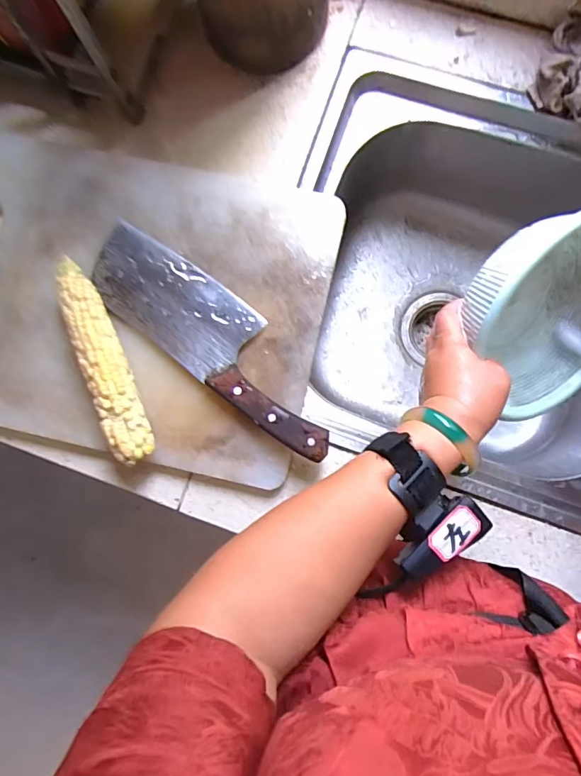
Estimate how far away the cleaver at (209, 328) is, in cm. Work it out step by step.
Edge pixels: (99, 253), (329, 435)
Actual size ≈ 28.0 cm
Size in the image = √((329 - 99)² + (435 - 253)²) = 293 px
Focal length ≈ 460 px
Distance from the camera = focal length · actual size / size in the image = 460 · 28.0 / 293 = 44.0 cm
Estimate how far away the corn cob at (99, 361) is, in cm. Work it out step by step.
Edge pixels: (65, 257), (139, 461)
Actual size ≈ 20.5 cm
Size in the image = √((139 - 65)² + (461 - 257)²) = 217 px
Distance from the camera = focal length · actual size / size in the image = 460 · 20.5 / 217 = 43.5 cm
